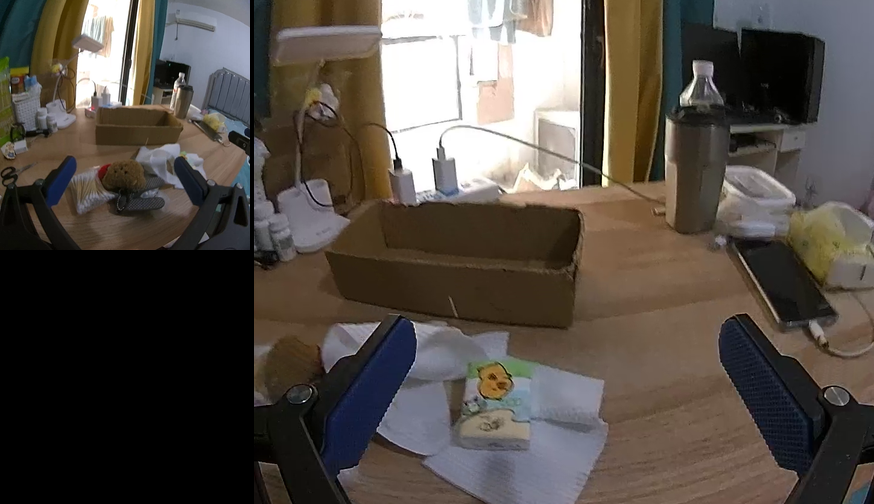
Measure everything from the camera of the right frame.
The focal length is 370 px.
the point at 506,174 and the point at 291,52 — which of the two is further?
the point at 506,174

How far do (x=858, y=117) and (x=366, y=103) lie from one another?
2.194m

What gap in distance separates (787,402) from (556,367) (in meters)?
0.246

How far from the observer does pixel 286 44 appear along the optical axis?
0.257 metres

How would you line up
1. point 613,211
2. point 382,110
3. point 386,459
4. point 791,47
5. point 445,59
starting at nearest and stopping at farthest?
point 386,459 < point 613,211 < point 382,110 < point 791,47 < point 445,59

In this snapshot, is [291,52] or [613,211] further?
[613,211]

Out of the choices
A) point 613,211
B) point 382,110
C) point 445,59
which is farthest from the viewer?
point 445,59

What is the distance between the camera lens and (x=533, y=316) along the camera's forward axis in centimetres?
33.3

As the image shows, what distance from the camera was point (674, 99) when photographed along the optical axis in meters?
1.138

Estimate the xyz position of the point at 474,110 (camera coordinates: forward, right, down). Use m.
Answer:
(2.009, -0.529, -0.808)

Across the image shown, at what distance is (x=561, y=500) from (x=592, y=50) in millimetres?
1365

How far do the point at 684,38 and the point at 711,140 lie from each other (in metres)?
1.267

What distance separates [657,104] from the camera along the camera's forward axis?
111.6cm

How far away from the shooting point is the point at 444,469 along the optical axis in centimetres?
20.9

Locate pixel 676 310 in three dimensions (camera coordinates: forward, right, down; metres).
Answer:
(0.357, 0.111, 0.059)

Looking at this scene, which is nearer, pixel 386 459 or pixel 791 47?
pixel 386 459

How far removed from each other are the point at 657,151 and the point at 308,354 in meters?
1.185

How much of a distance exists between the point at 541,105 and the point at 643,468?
1.917 meters

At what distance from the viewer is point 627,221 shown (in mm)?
535

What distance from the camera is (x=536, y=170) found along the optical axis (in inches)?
93.35

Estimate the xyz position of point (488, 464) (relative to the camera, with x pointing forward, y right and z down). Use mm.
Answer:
(217, -49, 144)

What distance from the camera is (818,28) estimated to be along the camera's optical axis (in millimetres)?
1392

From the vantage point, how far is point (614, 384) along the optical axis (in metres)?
0.281
